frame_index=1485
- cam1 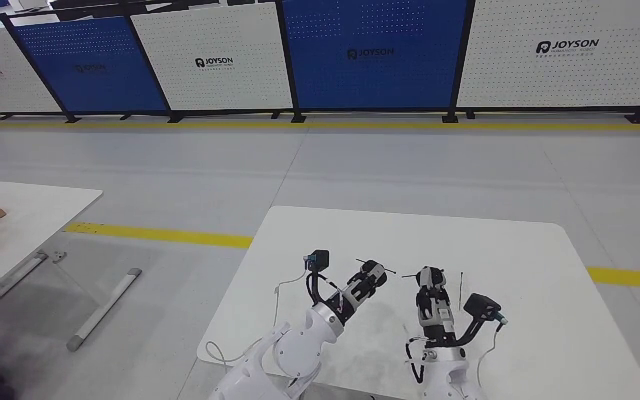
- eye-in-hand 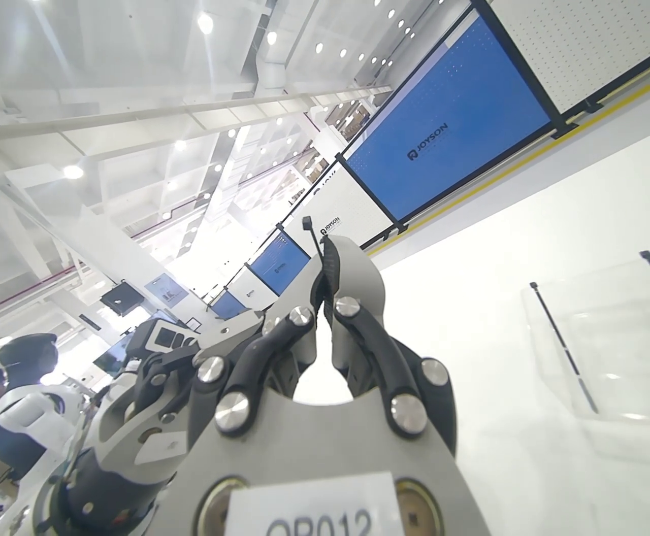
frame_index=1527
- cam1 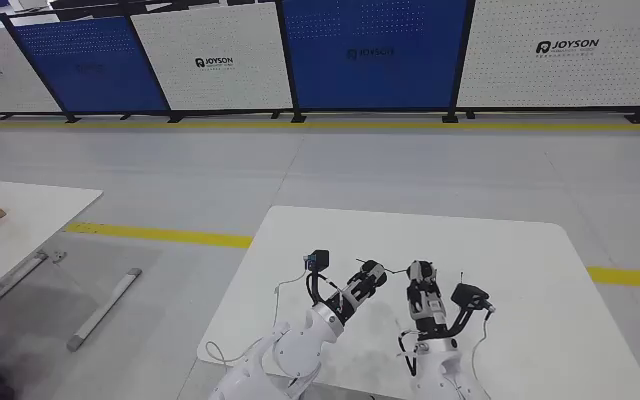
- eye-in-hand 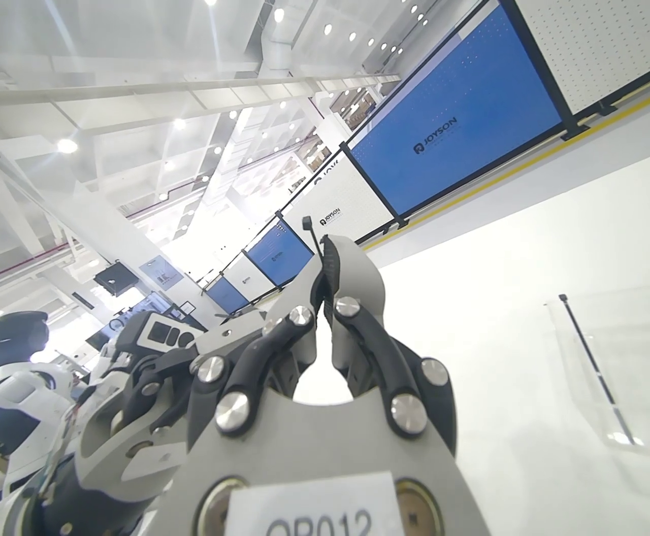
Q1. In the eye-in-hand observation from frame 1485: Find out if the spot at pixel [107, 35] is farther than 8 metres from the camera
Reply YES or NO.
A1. NO

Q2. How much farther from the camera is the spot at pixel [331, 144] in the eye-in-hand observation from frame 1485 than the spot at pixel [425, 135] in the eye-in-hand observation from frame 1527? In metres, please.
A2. 6.29 metres

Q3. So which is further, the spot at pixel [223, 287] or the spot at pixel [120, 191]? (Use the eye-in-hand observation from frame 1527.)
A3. the spot at pixel [120, 191]

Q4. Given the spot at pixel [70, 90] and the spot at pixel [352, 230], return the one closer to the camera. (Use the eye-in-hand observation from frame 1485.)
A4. the spot at pixel [352, 230]

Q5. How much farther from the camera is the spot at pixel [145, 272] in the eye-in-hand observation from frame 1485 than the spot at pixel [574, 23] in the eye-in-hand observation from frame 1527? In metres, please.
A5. 3.94 metres

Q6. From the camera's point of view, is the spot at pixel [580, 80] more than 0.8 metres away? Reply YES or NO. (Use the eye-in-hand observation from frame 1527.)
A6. YES

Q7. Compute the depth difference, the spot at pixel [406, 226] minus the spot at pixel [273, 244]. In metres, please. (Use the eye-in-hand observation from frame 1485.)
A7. approximately -0.81 metres

